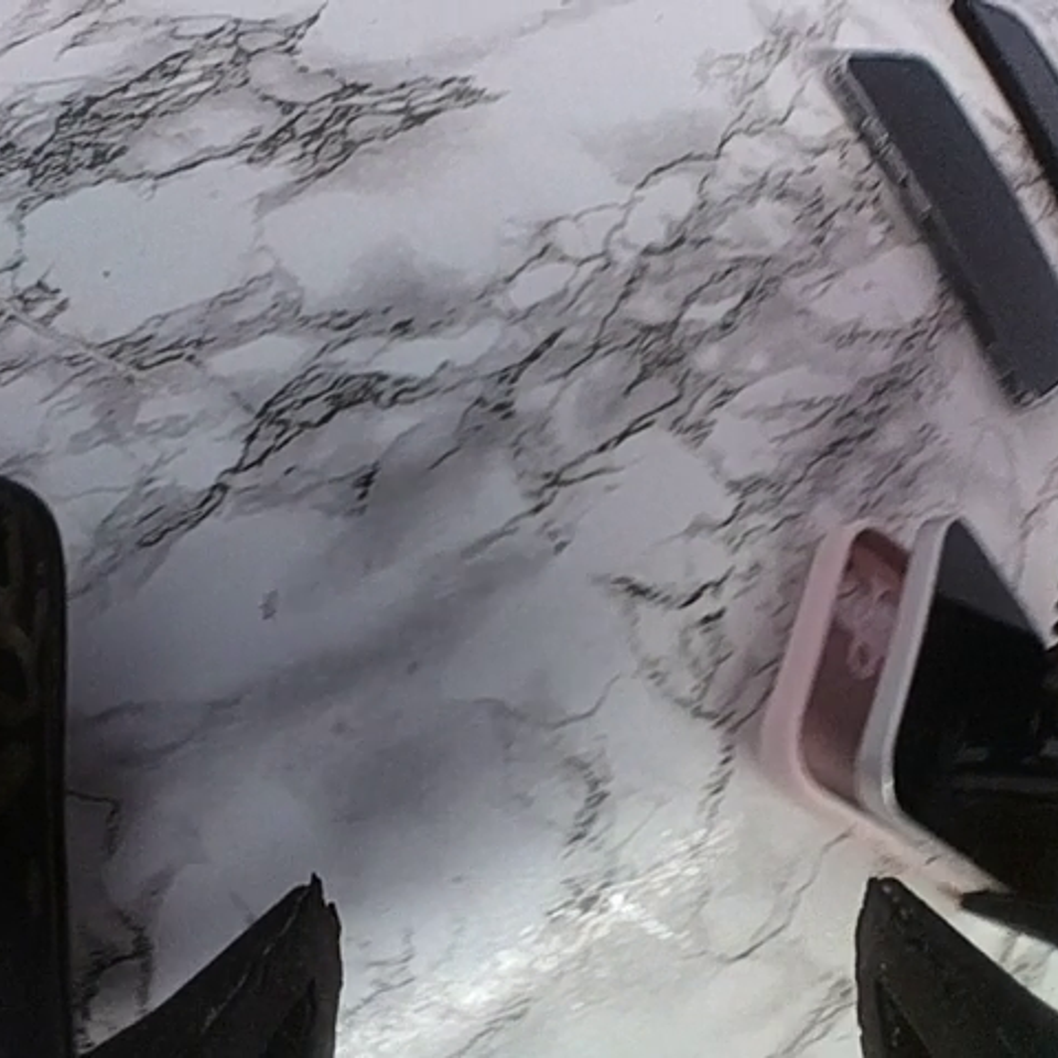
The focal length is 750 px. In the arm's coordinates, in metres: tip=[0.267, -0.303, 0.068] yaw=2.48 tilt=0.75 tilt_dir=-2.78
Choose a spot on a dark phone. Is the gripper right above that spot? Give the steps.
Dark phone: at (920, 133)
Going straight down, the gripper lands at: (475, 849)
Error right in the picture ≈ 0.157 m
Error up in the picture ≈ 0.228 m
Picture right, in the arm's axes = (cos(yaw), sin(yaw)) = (cos(2.48), sin(2.48)) = (-0.789, 0.614)
Picture up, in the arm's axes = (-sin(yaw), cos(yaw)) = (-0.614, -0.789)
Move = error right × picture right + error up × picture up = 0.157 × (-0.789, 0.614) + 0.228 × (-0.614, -0.789) = (-0.264, -0.083) m
New position = tip + move = (0.267, -0.303) + (-0.264, -0.083) = (0.003, -0.386) m
Length of the move = √((-0.264)² + (-0.083)²) = 0.277 m
Lined up (within 0.02 m)? 0.277 ≥ 0.02, so no
